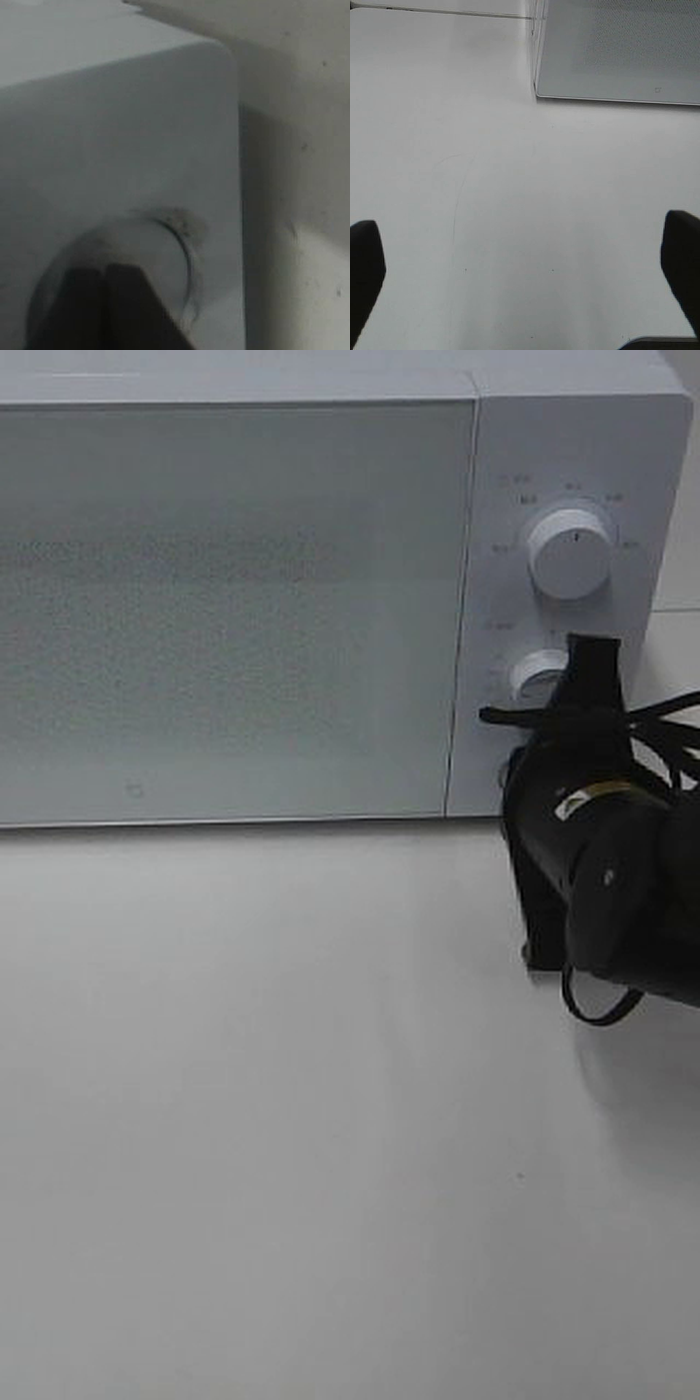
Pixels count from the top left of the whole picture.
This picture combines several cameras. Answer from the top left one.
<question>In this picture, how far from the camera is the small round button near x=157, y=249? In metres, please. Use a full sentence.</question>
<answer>From the lens, the small round button near x=157, y=249 is about 0.125 metres away.</answer>
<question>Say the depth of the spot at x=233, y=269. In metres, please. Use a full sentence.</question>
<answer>The spot at x=233, y=269 is at a depth of 0.136 metres.</answer>
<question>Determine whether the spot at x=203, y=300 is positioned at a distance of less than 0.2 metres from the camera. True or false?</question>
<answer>true</answer>
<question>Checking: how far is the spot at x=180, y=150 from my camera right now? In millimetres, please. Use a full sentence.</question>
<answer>Measured from the camera, the spot at x=180, y=150 is 121 millimetres away.</answer>
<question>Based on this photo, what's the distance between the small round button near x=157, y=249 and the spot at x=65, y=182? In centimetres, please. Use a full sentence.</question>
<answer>The 3D distance between the small round button near x=157, y=249 and the spot at x=65, y=182 comes to 2.4 centimetres.</answer>
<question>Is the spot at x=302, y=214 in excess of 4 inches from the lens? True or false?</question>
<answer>true</answer>
